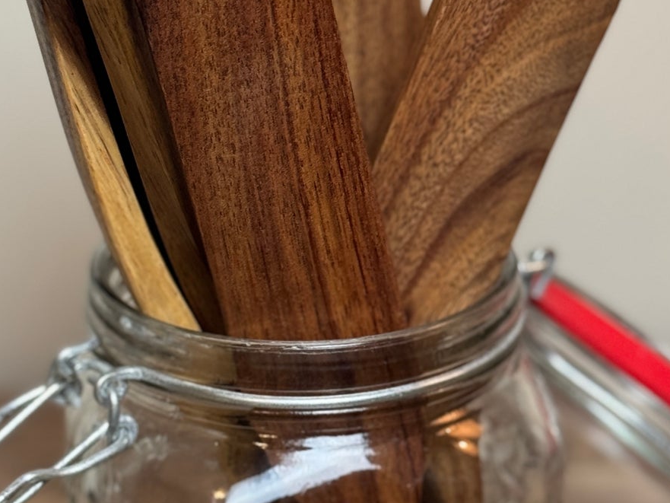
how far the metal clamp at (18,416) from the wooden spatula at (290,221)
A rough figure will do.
4 in

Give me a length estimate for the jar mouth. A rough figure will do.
4 in

